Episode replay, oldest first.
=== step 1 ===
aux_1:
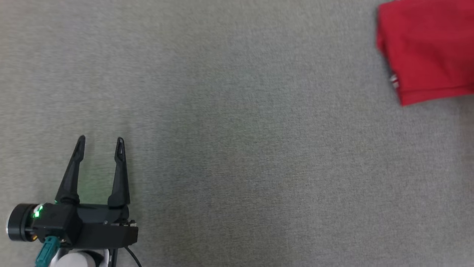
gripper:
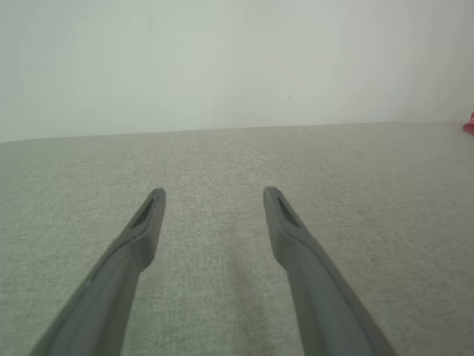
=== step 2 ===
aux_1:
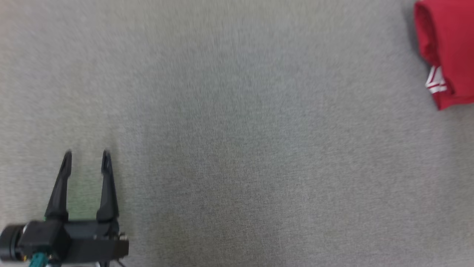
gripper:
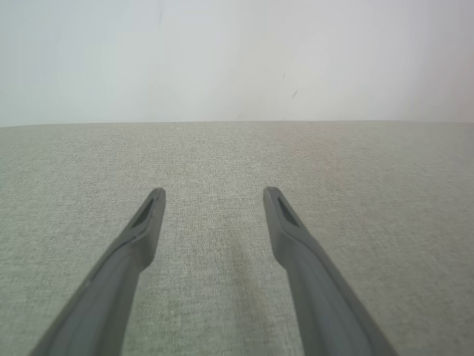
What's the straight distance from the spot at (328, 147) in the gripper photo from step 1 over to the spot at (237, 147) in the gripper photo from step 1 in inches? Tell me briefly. Best guess: 4.3 in.
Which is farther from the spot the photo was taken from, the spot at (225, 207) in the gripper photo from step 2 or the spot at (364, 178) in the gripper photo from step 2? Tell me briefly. The spot at (364, 178) in the gripper photo from step 2, I'd say.
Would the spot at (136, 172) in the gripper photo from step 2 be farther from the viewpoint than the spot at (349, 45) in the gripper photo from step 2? No
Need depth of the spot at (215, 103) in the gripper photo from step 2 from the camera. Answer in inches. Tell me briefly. Estimated at 19.6 in.
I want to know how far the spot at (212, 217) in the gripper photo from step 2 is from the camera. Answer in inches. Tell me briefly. Close to 6.7 in.
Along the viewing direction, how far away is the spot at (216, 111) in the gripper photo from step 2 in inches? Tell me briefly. It's 20.0 in away.
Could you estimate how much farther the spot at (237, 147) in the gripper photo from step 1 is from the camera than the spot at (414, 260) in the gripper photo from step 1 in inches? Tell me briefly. Approximately 4.8 in.
